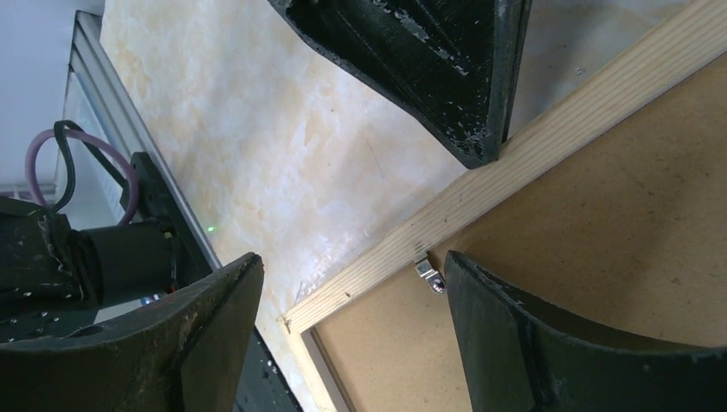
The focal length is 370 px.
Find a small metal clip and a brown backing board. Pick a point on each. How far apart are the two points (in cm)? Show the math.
Small metal clip: at (430, 275), depth ~ 15.8 cm
Brown backing board: at (604, 238), depth ~ 11.8 cm
Difference in the image plane ~ 5.2 cm
Depth difference = 15.8 - 11.8 = 4.0 cm
Total distance = sqrt(difference in the image plane**2 + depth difference**2) = sqrt(5.2**2 + 4.0**2) = 6.6 cm
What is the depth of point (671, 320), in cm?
10.9
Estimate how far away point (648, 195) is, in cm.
10.9
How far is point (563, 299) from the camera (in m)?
0.128
